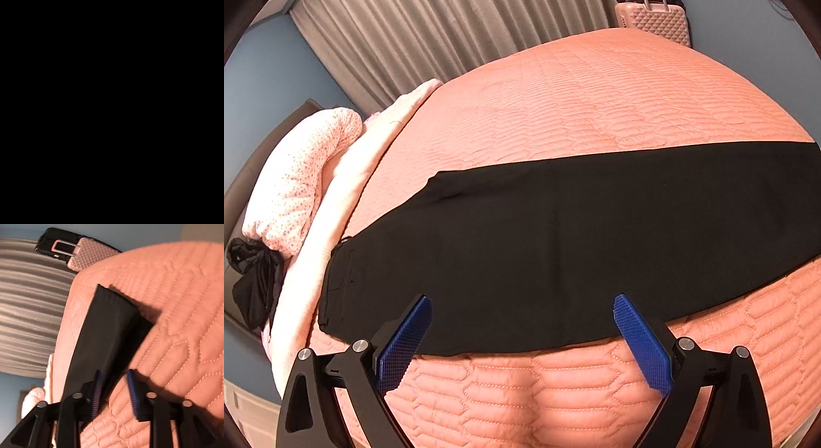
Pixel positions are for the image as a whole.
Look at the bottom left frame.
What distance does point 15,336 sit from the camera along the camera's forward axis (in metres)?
1.58

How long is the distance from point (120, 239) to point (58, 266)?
37.99 inches

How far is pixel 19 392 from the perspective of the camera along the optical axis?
1.64 meters

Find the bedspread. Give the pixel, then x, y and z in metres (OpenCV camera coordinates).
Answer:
(212, 312), at (0.069, -0.018, 0.060)

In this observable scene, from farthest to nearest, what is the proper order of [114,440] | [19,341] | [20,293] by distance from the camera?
1. [19,341]
2. [20,293]
3. [114,440]

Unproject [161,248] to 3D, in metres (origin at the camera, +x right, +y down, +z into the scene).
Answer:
(0.064, -0.119, 0.119)

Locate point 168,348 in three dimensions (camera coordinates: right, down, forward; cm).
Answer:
(4.6, 1.0, 9.0)

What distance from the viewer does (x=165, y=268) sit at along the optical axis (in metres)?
0.11

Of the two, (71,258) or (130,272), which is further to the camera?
(71,258)

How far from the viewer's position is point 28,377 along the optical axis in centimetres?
204.7

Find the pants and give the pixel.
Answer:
[111, 331]

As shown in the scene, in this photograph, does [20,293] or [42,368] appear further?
[42,368]

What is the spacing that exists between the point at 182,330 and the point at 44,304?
1939 millimetres

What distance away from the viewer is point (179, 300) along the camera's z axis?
8.8 centimetres

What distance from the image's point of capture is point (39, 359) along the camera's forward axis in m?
1.99

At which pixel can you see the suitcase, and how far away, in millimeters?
(87, 255), 1170 millimeters

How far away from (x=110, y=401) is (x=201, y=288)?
165 millimetres

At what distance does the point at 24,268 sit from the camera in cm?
120.4

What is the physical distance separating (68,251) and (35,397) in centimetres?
180.8

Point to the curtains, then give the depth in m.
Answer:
(17, 308), 1.423 m

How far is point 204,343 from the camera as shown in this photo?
6.3cm
